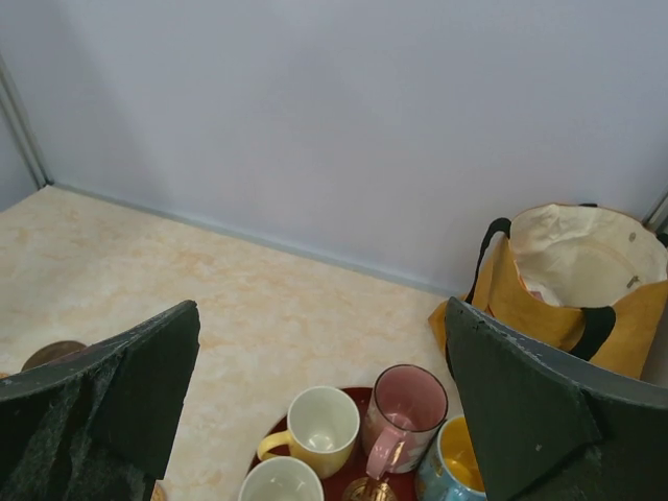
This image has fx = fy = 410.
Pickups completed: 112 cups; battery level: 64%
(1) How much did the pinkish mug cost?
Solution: I can't tell its price from a photo.
(2) What's the range from the camera to the spot at pixel (x=419, y=206)?
Solution: Judging by eye, the spot at pixel (x=419, y=206) is 0.717 m from the camera.
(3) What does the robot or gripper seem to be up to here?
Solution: It seems to be handling or arranging cups on a table, though none is being held right now.
(4) What's the distance to the spot at pixel (x=658, y=362) from the camera position?
Solution: The depth of the spot at pixel (x=658, y=362) is 0.526 m.
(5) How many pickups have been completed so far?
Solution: 112 cups
(6) Depth estimate for the pink cup at pixel (x=405, y=412), please.
Solution: Looking through the camera, the pink cup at pixel (x=405, y=412) is about 0.546 m away.
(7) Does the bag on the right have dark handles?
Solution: Yes, the bag has dark handles.
